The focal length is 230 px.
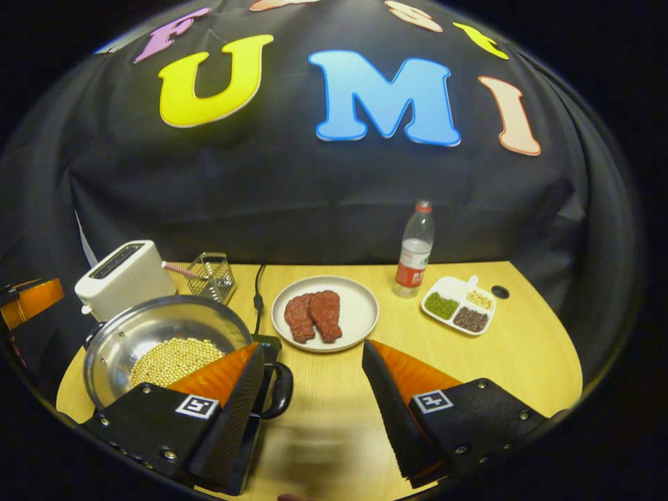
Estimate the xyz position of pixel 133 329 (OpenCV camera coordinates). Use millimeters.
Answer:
(-289, 132, 206)

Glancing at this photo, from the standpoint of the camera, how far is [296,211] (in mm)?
535

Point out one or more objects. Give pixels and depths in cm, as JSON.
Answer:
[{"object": "bottle", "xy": [413, 250], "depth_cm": 42.2}]

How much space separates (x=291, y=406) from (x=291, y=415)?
0.67 inches

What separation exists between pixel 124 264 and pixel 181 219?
0.251 meters

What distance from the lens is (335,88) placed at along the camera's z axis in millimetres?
384

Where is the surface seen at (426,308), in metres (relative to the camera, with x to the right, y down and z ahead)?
(0.188, 0.129, 0.408)

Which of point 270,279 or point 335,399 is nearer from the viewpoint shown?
point 335,399

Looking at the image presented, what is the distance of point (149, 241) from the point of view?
13.13 inches

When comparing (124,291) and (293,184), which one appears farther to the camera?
(293,184)

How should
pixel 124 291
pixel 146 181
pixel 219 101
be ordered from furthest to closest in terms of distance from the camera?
1. pixel 146 181
2. pixel 219 101
3. pixel 124 291

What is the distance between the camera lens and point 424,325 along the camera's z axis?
382mm

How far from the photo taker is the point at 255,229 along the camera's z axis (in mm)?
549

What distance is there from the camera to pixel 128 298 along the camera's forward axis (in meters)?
0.260

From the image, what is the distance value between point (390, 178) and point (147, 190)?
0.622 metres

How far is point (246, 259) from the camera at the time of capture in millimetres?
591

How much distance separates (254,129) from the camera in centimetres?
42.5

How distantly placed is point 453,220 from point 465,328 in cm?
31.8
